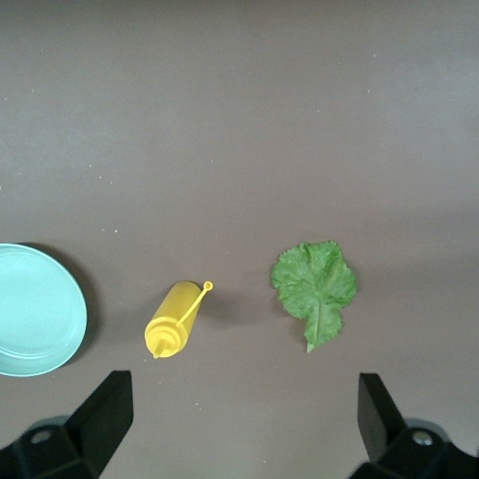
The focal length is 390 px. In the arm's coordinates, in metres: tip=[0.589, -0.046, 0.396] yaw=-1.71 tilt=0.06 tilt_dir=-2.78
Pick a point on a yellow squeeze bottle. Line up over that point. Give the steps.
Yellow squeeze bottle: at (167, 333)
Spot straight below the gripper: (256, 236)
Error right in the picture ≈ -0.098 m
Error up in the picture ≈ -0.083 m
Picture right, in the arm's axes = (cos(yaw), sin(yaw)) = (cos(-1.71), sin(-1.71)) = (-0.139, -0.990)
Picture up, in the arm's axes = (-sin(yaw), cos(yaw)) = (0.990, -0.139)
Move = error right * picture right + error up * picture up = -0.098 * (-0.139, -0.990) + (-0.083) * (0.990, -0.139) = (-0.069, 0.109) m
New position = tip + move = (0.589, -0.046) + (-0.069, 0.109) = (0.520, 0.063) m
Distance to move = sqrt((-0.069)^2 + 0.109^2) = 0.129 m
Lined up before moving (within 0.02 m)? 0.129 >= 0.02, so no
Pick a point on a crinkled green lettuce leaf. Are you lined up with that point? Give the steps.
Crinkled green lettuce leaf: at (313, 279)
Spot straight below the gripper: (256, 236)
Error right in the picture ≈ 0.082 m
Error up in the picture ≈ -0.064 m
Picture right, in the arm's axes = (cos(yaw), sin(yaw)) = (cos(-1.71), sin(-1.71)) = (-0.139, -0.990)
Picture up, in the arm's axes = (-sin(yaw), cos(yaw)) = (0.990, -0.139)
Move = error right * picture right + error up * picture up = 0.082 * (-0.139, -0.990) + (-0.064) * (0.990, -0.139) = (-0.075, -0.072) m
New position = tip + move = (0.589, -0.046) + (-0.075, -0.072) = (0.514, -0.118) m
Distance to move = sqrt((-0.075)^2 + (-0.072)^2) = 0.104 m
Lined up (within 0.02 m)? 0.104 >= 0.02, so no
